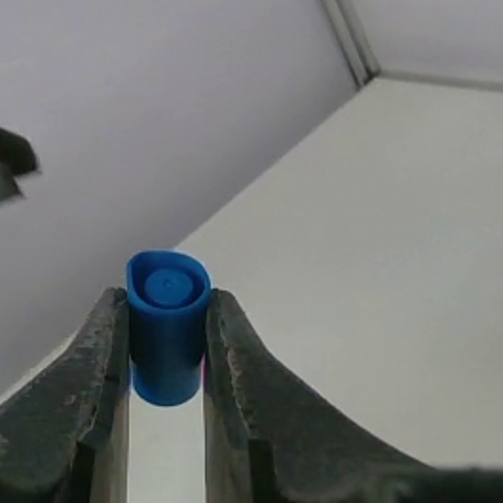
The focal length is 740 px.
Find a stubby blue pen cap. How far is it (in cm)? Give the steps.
Pixel: (167, 281)
Opposite edges: (168, 251), (168, 405)
Span in the image = 405 - 251 = 154 px
True span: about 3.2 cm
Distance from the camera = focal length * true span / span in the image = 740 * 3.2 / 154 = 15.4 cm
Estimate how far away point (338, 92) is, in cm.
102.7
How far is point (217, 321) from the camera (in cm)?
12.3
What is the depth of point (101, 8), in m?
0.838
